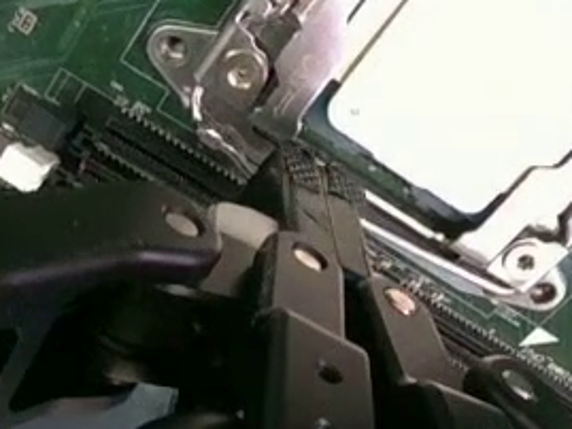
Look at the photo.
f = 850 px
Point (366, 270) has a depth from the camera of 13.0cm.
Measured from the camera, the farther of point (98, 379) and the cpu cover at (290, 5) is the cpu cover at (290, 5).
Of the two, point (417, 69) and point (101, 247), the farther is point (417, 69).
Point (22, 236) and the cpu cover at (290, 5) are 7.5cm apart.
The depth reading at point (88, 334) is 10.5cm.
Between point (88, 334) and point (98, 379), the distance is 0.6cm.
